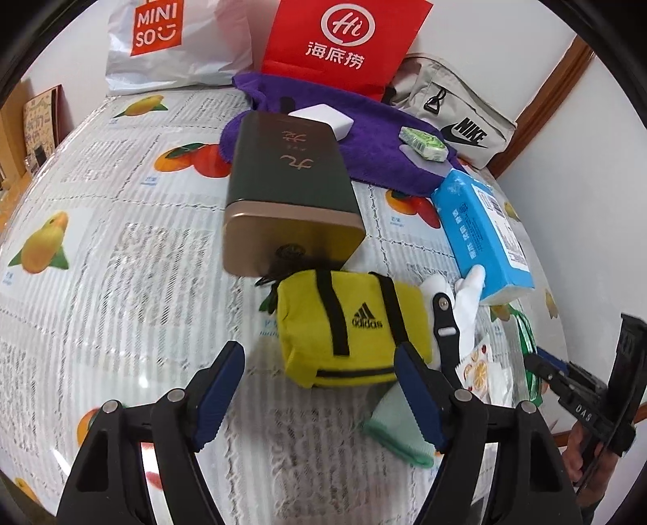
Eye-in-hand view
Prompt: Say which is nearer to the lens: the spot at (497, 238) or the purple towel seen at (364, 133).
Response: the spot at (497, 238)

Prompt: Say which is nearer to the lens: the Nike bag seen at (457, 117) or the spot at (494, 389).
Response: the spot at (494, 389)

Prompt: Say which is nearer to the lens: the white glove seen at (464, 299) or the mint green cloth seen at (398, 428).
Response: the mint green cloth

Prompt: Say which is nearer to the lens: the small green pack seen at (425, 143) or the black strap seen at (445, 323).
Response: the black strap

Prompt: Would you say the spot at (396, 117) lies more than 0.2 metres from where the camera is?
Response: yes

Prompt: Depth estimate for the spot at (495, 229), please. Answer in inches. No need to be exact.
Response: roughly 8 inches

